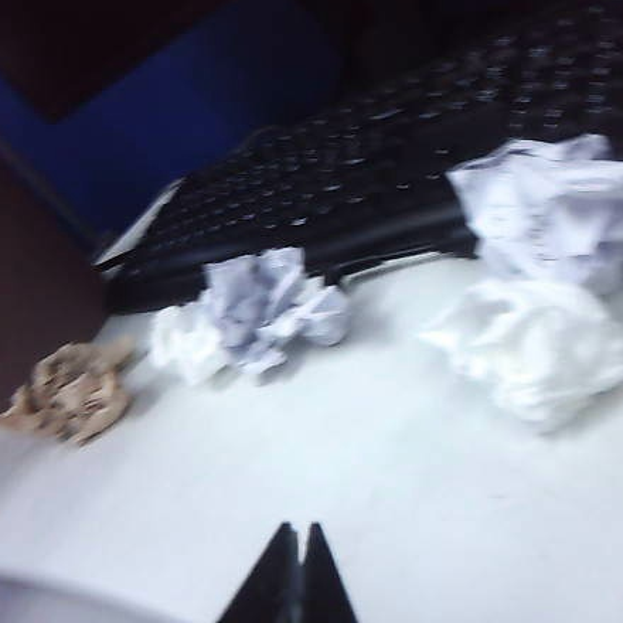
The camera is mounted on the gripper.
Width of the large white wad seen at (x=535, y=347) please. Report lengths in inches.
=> roughly 1.8 in
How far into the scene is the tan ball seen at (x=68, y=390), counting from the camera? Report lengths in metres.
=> The tan ball seen at (x=68, y=390) sits about 0.367 m away.
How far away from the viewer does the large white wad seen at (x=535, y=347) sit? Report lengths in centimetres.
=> The large white wad seen at (x=535, y=347) sits about 18.2 cm away.
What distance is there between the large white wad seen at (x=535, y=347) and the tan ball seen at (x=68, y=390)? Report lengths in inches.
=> Around 11.3 in.
